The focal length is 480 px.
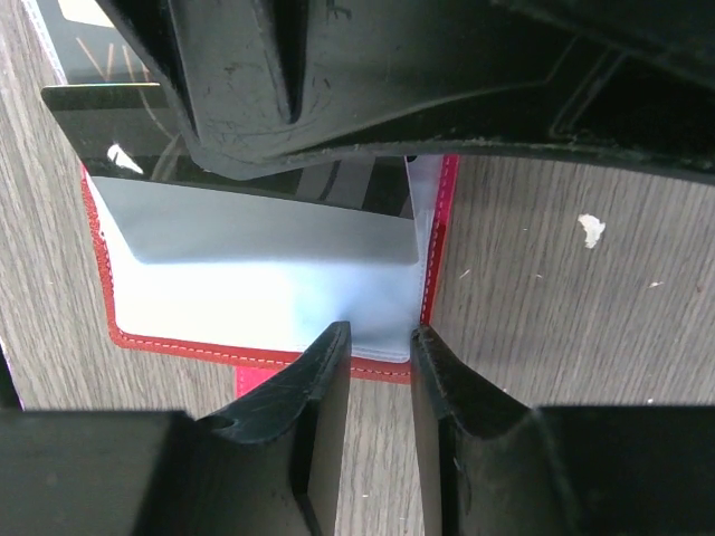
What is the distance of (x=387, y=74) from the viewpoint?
0.068 metres

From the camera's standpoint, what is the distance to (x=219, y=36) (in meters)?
0.076

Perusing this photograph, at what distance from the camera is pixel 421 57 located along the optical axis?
0.064 meters

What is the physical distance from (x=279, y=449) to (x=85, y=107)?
0.339ft

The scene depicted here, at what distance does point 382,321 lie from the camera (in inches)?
5.86

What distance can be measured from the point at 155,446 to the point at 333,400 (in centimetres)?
7.1

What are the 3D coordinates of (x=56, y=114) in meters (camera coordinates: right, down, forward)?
(-0.073, -0.037, 0.121)

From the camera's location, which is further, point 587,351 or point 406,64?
point 587,351

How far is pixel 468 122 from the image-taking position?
6.6 cm

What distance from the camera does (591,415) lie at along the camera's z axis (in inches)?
1.29

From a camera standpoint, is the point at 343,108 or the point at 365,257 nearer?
the point at 343,108

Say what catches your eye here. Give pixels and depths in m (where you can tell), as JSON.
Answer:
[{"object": "dark card", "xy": [245, 184]}, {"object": "sleeve", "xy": [256, 295], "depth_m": 0.149}]

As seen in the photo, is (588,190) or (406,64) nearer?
(406,64)

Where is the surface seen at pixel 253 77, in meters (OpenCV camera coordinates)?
(-0.017, -0.031, 0.080)

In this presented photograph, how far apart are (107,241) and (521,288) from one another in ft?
0.408

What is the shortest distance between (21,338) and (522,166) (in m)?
0.176

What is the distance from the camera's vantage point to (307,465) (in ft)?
0.234

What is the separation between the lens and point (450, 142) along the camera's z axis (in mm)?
69
